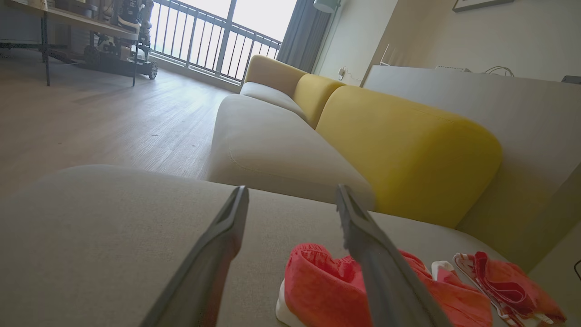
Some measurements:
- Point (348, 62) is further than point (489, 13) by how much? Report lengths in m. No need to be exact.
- 1.01 m.
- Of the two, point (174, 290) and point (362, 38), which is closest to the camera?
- Point (174, 290).
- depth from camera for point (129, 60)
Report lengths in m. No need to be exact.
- 2.04 m.
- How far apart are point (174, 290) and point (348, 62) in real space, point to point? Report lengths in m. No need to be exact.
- 2.29 m.
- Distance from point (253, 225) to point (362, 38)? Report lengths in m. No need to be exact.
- 2.10 m.
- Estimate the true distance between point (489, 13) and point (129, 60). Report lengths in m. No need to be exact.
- 2.71 m.
